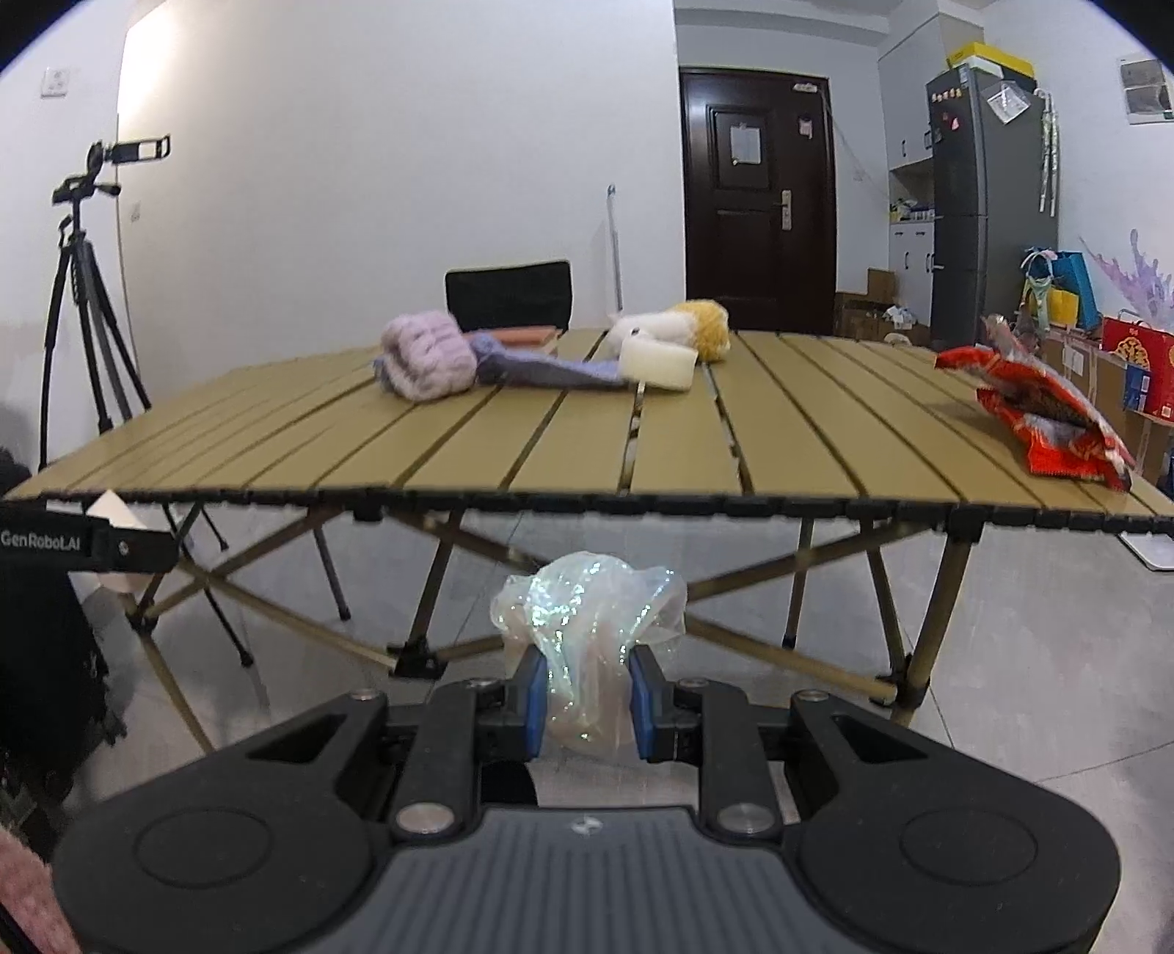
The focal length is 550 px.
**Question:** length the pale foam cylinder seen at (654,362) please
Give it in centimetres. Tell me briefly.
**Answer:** About 5.7cm, I think.

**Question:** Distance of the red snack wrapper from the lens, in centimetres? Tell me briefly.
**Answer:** 27.3cm, roughly.

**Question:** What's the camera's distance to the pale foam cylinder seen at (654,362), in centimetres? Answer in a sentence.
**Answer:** That's 39.1cm.

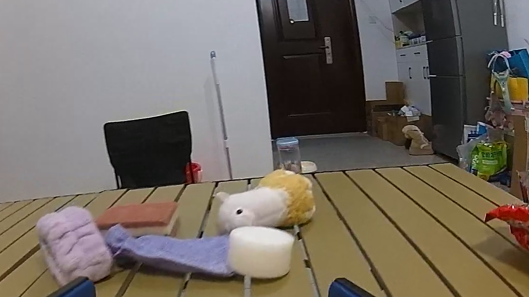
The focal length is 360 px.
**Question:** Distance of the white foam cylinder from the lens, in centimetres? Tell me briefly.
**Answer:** 30.7cm, roughly.

